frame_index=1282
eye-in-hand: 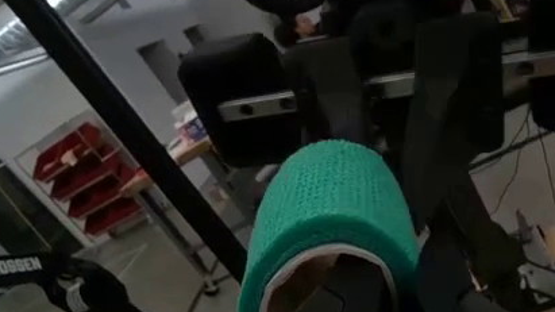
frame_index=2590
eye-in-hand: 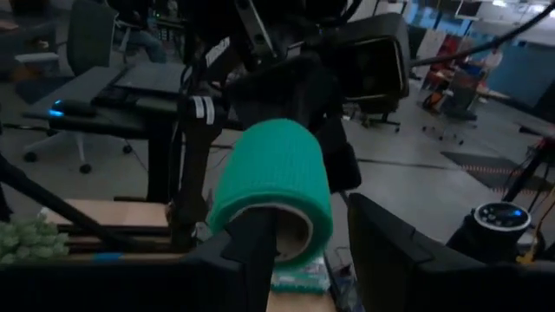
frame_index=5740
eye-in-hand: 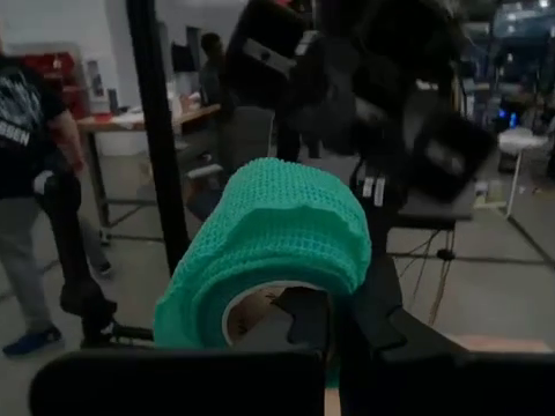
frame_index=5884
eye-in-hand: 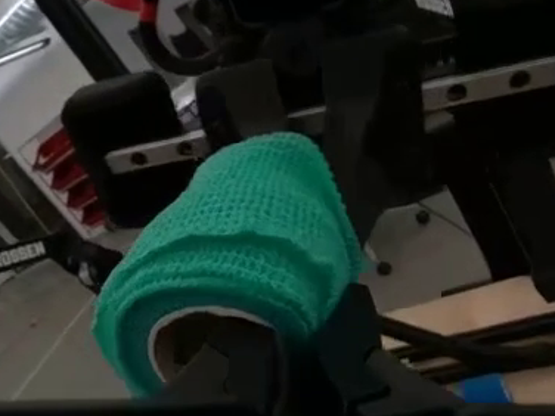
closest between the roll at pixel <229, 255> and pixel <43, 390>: roll at pixel <229, 255>
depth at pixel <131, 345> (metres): 0.09
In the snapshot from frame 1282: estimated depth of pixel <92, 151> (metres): 4.88
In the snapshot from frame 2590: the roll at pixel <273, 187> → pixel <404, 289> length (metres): 0.05
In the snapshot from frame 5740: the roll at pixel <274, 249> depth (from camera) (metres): 0.09
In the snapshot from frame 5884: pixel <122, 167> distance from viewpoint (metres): 0.18
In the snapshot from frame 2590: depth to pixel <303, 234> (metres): 0.10
